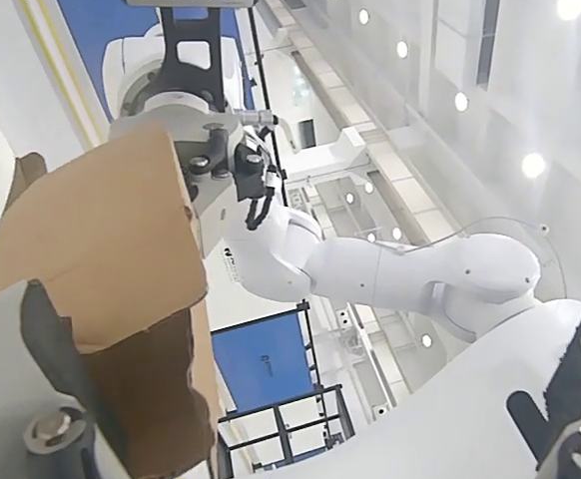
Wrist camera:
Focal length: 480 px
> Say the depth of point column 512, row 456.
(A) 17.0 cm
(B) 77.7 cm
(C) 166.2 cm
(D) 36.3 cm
D
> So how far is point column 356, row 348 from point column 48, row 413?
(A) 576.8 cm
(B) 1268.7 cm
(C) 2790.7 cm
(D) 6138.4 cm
A
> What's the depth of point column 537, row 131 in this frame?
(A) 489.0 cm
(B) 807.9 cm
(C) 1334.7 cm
A
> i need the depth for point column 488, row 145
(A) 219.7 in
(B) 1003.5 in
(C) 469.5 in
A
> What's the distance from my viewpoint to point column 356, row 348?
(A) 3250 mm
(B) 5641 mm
B
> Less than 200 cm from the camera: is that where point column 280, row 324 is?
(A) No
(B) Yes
A
